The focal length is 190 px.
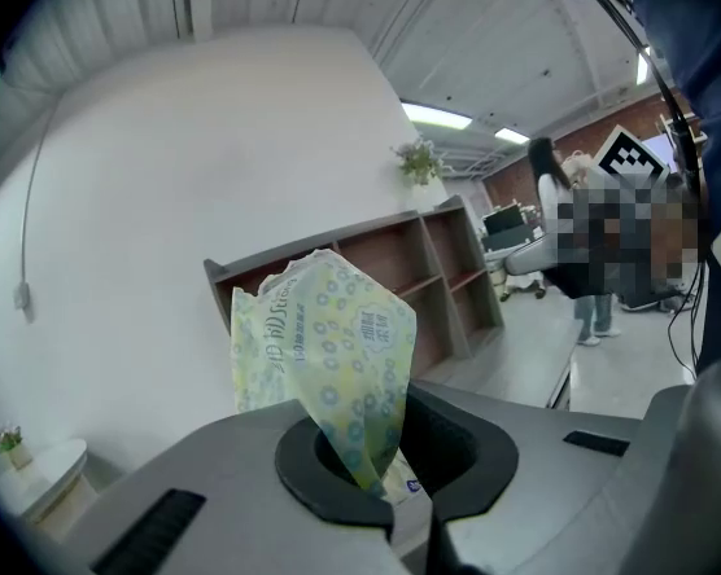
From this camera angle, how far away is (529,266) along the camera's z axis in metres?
0.174

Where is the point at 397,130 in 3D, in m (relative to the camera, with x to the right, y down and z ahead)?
(0.157, -0.748, 0.758)

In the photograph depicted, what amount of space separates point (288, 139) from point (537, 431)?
2.845 feet

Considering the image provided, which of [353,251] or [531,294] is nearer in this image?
[353,251]

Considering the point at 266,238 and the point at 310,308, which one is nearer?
the point at 310,308

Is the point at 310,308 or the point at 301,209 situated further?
the point at 301,209

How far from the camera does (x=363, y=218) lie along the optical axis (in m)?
0.683

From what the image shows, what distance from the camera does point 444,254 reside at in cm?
77.4

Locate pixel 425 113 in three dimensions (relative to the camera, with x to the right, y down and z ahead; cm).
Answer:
(62.3, -180.0, 151.8)

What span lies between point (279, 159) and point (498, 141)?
4455 millimetres

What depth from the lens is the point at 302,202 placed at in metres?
0.611

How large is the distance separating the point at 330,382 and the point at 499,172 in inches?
211.84

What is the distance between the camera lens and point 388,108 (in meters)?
0.751

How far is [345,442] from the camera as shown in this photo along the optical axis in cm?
6.9

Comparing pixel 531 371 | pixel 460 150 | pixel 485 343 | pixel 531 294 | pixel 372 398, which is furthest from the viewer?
pixel 460 150

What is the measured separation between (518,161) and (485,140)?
44.99 inches

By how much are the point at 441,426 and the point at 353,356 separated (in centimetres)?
4.7

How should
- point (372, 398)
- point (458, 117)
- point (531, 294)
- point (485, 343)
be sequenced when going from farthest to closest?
point (531, 294) → point (458, 117) → point (485, 343) → point (372, 398)

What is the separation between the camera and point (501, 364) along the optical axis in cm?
52.6

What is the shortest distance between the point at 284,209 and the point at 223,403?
63.4 centimetres

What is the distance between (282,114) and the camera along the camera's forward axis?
58.3 centimetres

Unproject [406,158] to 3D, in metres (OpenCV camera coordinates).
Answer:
(0.169, -0.503, 0.658)

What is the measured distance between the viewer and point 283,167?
58.9cm
